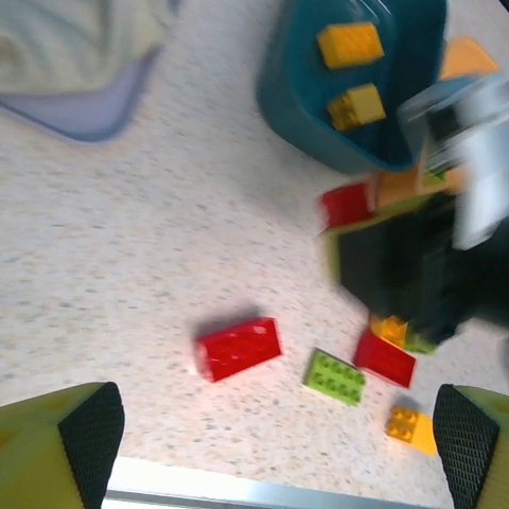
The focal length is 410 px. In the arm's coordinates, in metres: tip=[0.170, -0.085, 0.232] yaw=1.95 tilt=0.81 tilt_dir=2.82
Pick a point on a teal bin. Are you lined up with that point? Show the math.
Teal bin: pixel (407, 60)
Going straight down, the gripper lands at: (94, 333)
Error right in the picture ~ 0.287 m
Error up in the picture ~ 0.275 m
Picture right, in the arm's axes = (cos(yaw), sin(yaw)) = (cos(1.95), sin(1.95)) = (-0.370, 0.929)
Picture up, in the arm's axes = (-sin(yaw), cos(yaw)) = (-0.929, -0.370)
Move = error right * picture right + error up * picture up = 0.287 * (-0.370, 0.929) + 0.275 * (-0.929, -0.370) = (-0.362, 0.165) m
Target = tip + move = (0.170, -0.085) + (-0.362, 0.165) = (-0.192, 0.080) m
Distance to move = sqrt((-0.362)**2 + 0.165**2) = 0.398 m
Lined up (within 0.02 m)? 0.398 >= 0.02, so no
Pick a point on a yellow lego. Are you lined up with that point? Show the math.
Yellow lego: pixel (349, 45)
Going straight down, the gripper lands at: (94, 333)
Error right in the picture ~ 0.211 m
Error up in the picture ~ 0.271 m
Picture right, in the arm's axes = (cos(yaw), sin(yaw)) = (cos(1.95), sin(1.95)) = (-0.370, 0.929)
Picture up, in the arm's axes = (-sin(yaw), cos(yaw)) = (-0.929, -0.370)
Move = error right * picture right + error up * picture up = 0.211 * (-0.370, 0.929) + 0.271 * (-0.929, -0.370) = (-0.330, 0.096) m
Target = tip + move = (0.170, -0.085) + (-0.330, 0.096) = (-0.160, 0.011) m
Distance to move = sqrt((-0.330)**2 + 0.096**2) = 0.344 m
Lined up (within 0.02 m)? 0.344 >= 0.02, so no
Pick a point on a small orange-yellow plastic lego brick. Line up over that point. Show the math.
Small orange-yellow plastic lego brick: pixel (410, 426)
Going straight down, the gripper lands at: (94, 333)
Error right in the picture ~ 0.286 m
Error up in the picture ~ -0.098 m
Picture right, in the arm's axes = (cos(yaw), sin(yaw)) = (cos(1.95), sin(1.95)) = (-0.370, 0.929)
Picture up, in the arm's axes = (-sin(yaw), cos(yaw)) = (-0.929, -0.370)
Move = error right * picture right + error up * picture up = 0.286 * (-0.370, 0.929) + (-0.098) * (-0.929, -0.370) = (-0.015, 0.302) m
Target = tip + move = (0.170, -0.085) + (-0.015, 0.302) = (0.155, 0.217) m
Distance to move = sqrt((-0.015)**2 + 0.302**2) = 0.302 m
Lined up before moving (within 0.02 m)? 0.302 >= 0.02, so no
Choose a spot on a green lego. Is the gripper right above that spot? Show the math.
Green lego: pixel (330, 375)
Going straight down, the gripper lands at: (94, 333)
Error right in the picture ~ 0.198 m
Error up in the picture ~ -0.044 m
Picture right, in the arm's axes = (cos(yaw), sin(yaw)) = (cos(1.95), sin(1.95)) = (-0.370, 0.929)
Picture up, in the arm's axes = (-sin(yaw), cos(yaw)) = (-0.929, -0.370)
Move = error right * picture right + error up * picture up = 0.198 * (-0.370, 0.929) + (-0.044) * (-0.929, -0.370) = (-0.032, 0.200) m
Target = tip + move = (0.170, -0.085) + (-0.032, 0.200) = (0.138, 0.115) m
Distance to move = sqrt((-0.032)**2 + 0.200**2) = 0.203 m
Lined up (within 0.02 m)? 0.203 >= 0.02, so no
